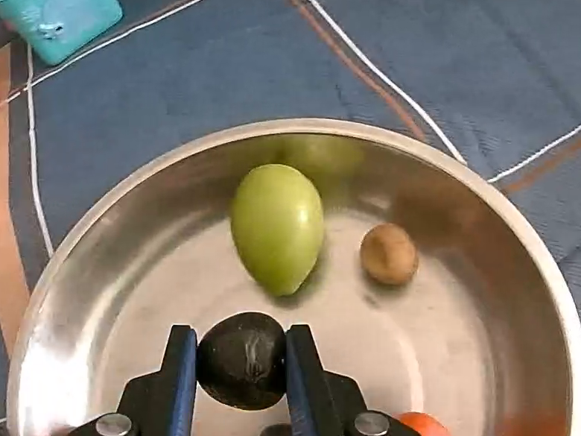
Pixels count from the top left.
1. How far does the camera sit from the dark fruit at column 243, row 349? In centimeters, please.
I'd estimate 11.2 centimeters.
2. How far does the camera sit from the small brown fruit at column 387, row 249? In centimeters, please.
I'd estimate 17.0 centimeters.
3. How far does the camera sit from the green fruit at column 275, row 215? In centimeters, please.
I'd estimate 17.7 centimeters.
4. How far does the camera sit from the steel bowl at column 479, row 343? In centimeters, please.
I'd estimate 16.2 centimeters.
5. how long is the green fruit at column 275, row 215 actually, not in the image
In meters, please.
Best guess, 0.053 meters.
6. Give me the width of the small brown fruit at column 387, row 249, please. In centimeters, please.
Just about 2.5 centimeters.
